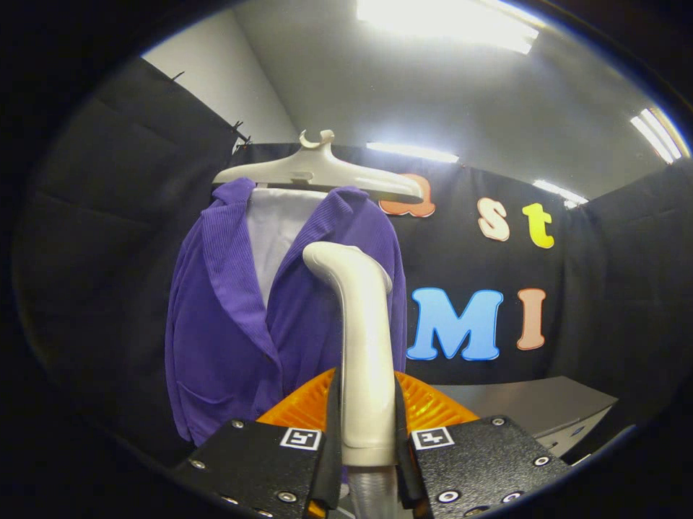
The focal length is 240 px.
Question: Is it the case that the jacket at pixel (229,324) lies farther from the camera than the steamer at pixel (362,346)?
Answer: Yep.

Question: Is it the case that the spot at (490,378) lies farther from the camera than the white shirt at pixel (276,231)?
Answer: Yep.

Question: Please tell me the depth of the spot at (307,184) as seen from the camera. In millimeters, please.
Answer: It's about 361 millimeters away.

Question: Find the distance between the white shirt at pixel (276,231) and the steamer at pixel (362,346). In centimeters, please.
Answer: roughly 26.9 centimeters

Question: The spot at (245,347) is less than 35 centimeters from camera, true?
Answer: Yep.

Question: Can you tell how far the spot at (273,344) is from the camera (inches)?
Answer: It's about 10.6 inches away.

